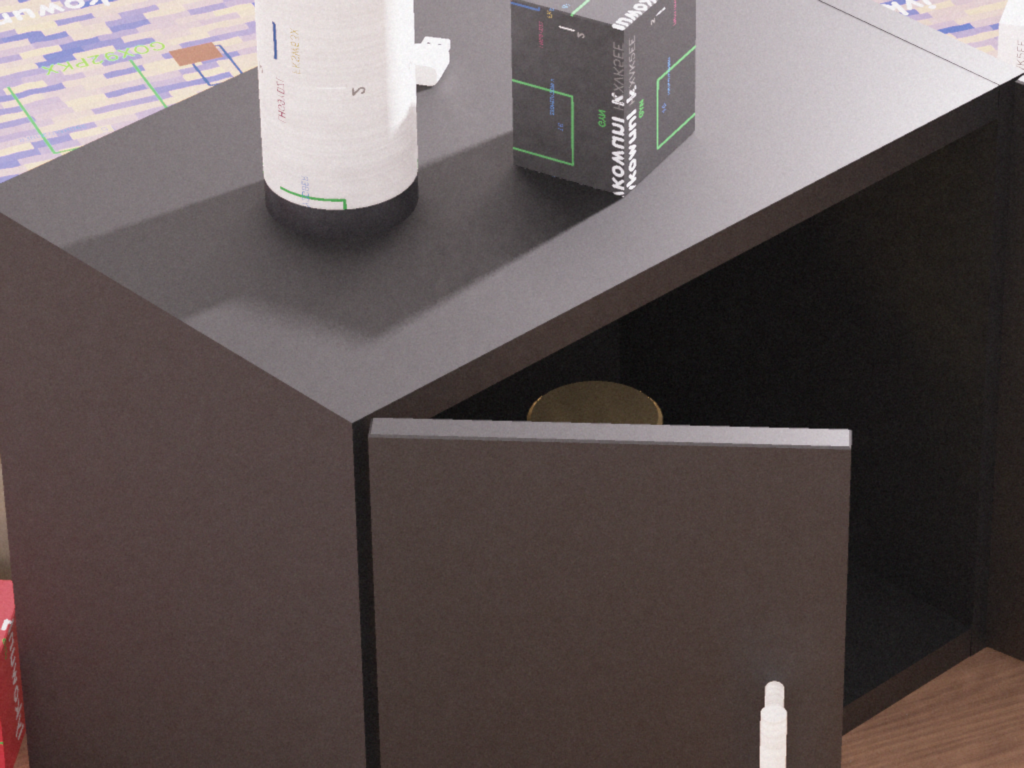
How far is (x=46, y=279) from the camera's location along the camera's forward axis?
6.597ft

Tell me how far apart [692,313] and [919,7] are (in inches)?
94.92

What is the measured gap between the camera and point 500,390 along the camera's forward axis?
2.34 m

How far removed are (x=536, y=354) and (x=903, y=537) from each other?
0.40 m

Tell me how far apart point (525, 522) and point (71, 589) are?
0.30 metres

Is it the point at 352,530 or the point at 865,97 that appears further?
the point at 865,97

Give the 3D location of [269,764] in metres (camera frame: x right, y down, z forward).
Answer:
(-0.108, 0.170, 2.033)

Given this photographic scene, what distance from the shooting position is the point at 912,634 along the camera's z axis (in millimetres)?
2268

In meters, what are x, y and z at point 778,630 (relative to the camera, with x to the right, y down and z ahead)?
(0.112, 0.103, 1.907)

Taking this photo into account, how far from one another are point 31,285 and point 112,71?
8.572ft

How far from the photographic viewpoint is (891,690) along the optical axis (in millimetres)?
2243

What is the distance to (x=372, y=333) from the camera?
193.1cm

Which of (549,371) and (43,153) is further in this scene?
(43,153)

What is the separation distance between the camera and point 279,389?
1.90 m

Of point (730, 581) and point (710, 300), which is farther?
point (710, 300)

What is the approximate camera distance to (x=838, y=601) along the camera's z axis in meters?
1.90

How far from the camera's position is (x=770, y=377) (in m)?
2.31
